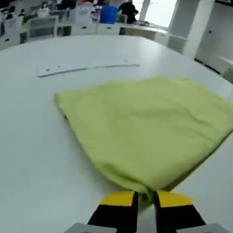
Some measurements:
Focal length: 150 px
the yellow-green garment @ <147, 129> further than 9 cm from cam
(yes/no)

Yes

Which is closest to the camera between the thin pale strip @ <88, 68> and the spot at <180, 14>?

The thin pale strip @ <88, 68>

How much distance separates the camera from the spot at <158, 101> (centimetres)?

26.4 cm

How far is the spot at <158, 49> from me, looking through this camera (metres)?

0.693 m

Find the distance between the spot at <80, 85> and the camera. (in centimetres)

29.4 cm

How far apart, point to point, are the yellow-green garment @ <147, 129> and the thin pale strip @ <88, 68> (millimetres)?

258 mm

